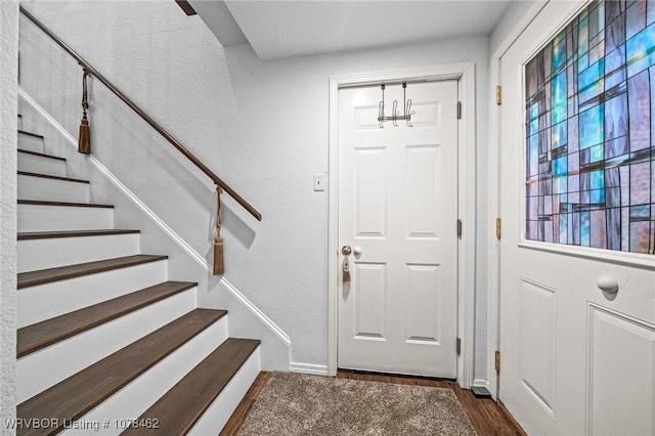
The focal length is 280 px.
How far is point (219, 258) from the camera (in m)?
1.953
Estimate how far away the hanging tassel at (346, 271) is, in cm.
193.5
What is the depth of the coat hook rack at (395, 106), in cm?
188.0
